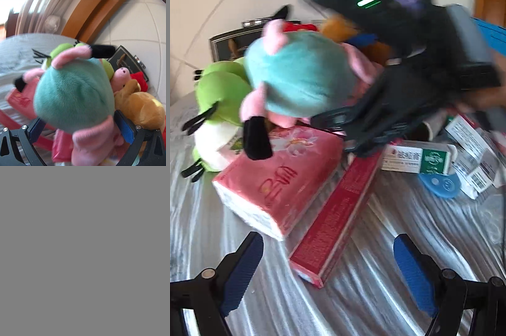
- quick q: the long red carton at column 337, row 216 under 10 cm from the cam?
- no
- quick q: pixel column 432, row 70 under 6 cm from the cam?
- no
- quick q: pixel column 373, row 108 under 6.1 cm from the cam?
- no
